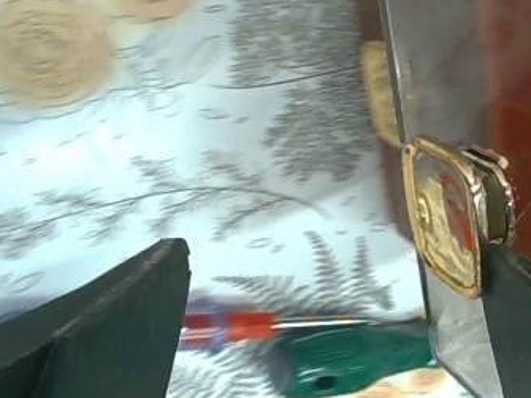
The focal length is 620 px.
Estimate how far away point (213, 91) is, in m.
0.223
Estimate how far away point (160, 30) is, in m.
0.206
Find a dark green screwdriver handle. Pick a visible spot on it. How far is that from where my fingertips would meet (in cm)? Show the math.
Where the fingertips would meet: at (332, 255), depth ≈ 14.9 cm
Dark green screwdriver handle: at (316, 363), depth ≈ 25.8 cm
Ahead = object depth - fingertip depth = 25.8 - 14.9 = 10.9 cm
Right of the fingertips ≈ -0.8 cm
Down from the fingertips ≈ 5.8 cm
Total distance = √(ahead² + right² + down²) = √(10.9² + (-0.8)² + 5.8²) = 12.4 cm
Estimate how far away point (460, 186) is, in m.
0.146
